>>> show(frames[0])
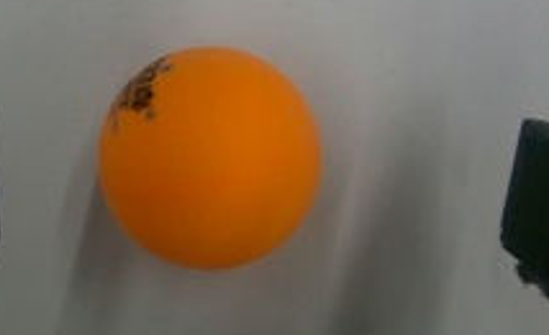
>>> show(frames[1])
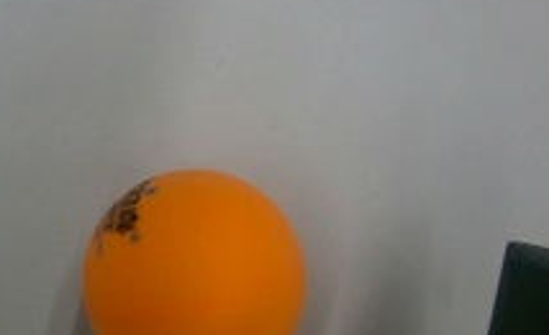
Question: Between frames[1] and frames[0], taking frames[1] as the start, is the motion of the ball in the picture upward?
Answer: Yes.

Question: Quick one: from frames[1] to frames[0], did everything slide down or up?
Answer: Up.

